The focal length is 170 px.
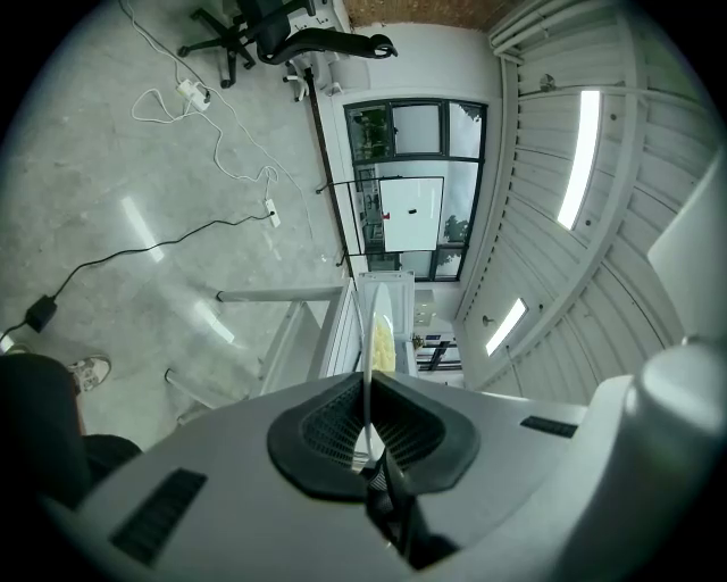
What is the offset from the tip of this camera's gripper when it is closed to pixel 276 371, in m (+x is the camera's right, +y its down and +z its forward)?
(-0.300, 0.220, 0.380)

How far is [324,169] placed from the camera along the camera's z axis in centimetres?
231.0

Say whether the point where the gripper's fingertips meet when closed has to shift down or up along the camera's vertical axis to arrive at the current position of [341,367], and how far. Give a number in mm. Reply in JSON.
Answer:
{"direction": "down", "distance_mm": 213}

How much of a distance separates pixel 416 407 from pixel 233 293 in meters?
1.024

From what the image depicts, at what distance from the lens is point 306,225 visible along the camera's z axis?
1.851 meters

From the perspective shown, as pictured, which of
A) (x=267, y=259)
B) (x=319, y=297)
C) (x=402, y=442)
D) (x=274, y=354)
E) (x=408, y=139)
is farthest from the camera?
(x=408, y=139)

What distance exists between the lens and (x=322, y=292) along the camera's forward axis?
68.0 centimetres

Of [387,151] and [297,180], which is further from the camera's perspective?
[387,151]

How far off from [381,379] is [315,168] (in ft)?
8.669

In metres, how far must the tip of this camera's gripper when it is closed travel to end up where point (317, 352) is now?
0.407

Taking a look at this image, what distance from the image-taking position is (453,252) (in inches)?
131.52

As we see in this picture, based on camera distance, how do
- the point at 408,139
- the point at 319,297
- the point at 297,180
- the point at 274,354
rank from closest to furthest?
the point at 274,354 → the point at 319,297 → the point at 297,180 → the point at 408,139

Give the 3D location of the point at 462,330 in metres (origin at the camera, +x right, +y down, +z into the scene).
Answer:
(2.555, 1.132, 4.112)

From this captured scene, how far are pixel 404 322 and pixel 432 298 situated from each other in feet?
9.863

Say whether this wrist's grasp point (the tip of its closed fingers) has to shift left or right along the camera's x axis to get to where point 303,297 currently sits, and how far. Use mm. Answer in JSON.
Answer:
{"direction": "left", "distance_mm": 273}

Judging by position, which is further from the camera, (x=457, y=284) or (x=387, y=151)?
(x=457, y=284)

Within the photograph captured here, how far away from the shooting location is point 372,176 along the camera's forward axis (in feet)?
8.483

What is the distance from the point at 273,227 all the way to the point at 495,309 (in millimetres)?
3573

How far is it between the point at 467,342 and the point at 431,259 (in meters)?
2.313

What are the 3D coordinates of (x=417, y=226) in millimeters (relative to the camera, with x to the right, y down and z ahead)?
(803, -951, 2540)

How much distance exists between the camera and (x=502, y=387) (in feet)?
7.315

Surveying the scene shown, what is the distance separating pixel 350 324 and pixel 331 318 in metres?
0.151

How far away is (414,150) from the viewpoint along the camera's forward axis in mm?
2233

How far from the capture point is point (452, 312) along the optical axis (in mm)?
4186

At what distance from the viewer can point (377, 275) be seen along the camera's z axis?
72.0cm

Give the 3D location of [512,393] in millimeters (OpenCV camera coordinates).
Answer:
(2296, 1669, 1930)

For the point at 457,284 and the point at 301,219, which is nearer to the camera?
the point at 301,219
